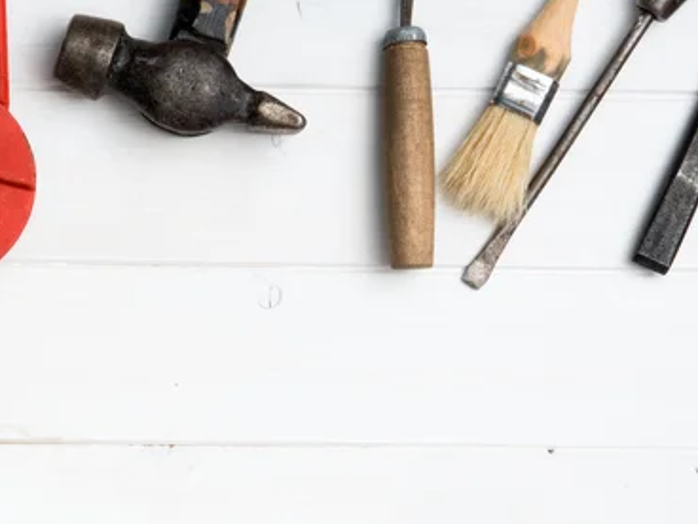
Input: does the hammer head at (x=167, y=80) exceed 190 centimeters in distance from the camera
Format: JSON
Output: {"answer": false}
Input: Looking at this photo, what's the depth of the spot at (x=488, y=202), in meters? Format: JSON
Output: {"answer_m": 0.876}
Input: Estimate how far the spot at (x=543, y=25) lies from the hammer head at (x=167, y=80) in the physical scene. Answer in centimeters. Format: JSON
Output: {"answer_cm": 17.3}
